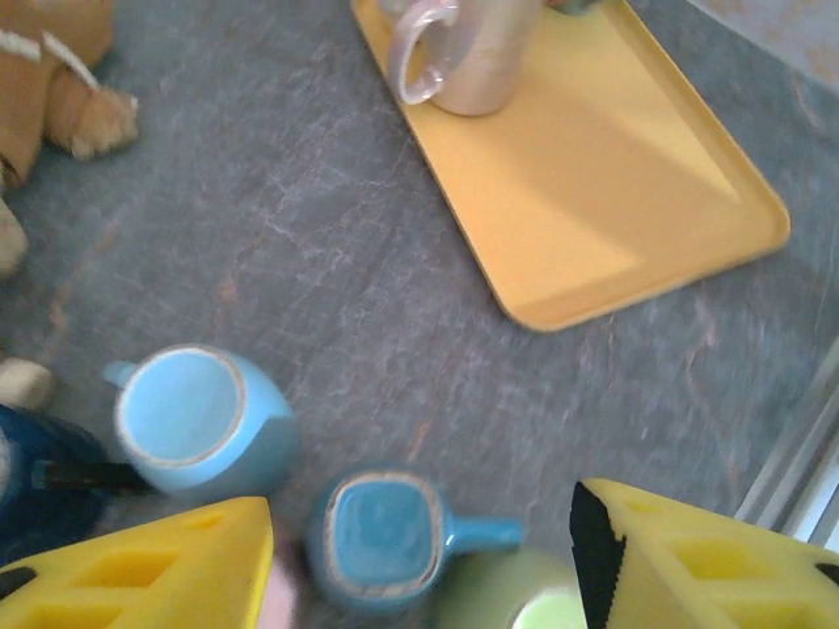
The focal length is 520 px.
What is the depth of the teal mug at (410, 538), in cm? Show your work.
Actual size ≈ 5.3 cm
Endpoints: (372, 470), (435, 582)
Apparent size = √((435 − 372)² + (582 − 470)²) = 129 px
Depth = focal length × actual size / apparent size = 520 × 5.3 / 129 = 21.4 cm
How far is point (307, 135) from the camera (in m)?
0.428
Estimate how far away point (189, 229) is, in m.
0.384
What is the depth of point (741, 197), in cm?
44.2
